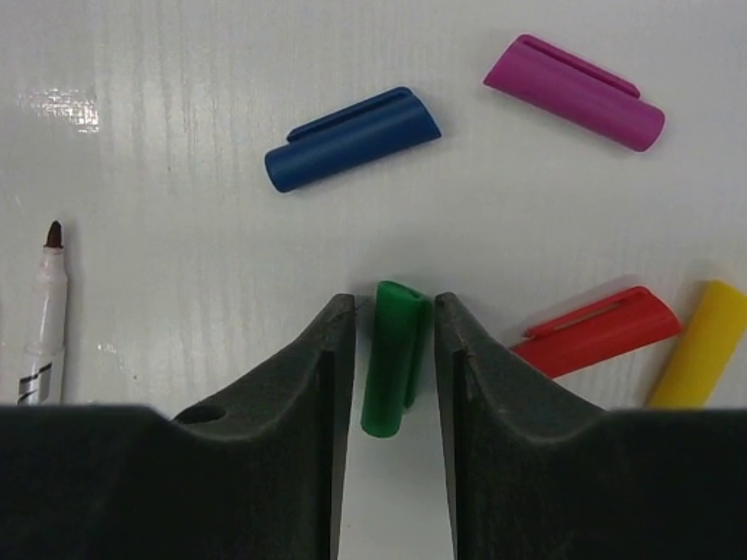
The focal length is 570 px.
Input: If the image were wrongly displayed as its mirror image, which way would one look from the blue cap at pixel <385, 123> to find the yellow cap at pixel <717, 326>, right or left?
Output: left
Input: Tracing a straight line with your finger from the purple cap at pixel <534, 71> toward the yellow cap at pixel <717, 326>, do you move right or left?
Output: right
Input: Viewing this photo upside down, on which side of the purple cap at pixel <534, 71> does the blue cap at pixel <385, 123> appear: right or left?
Output: right
Input: Suppose a check flags an error unless the red cap at pixel <630, 319> sits right of the gripper from the camera's view. Would the check pass?
Output: yes
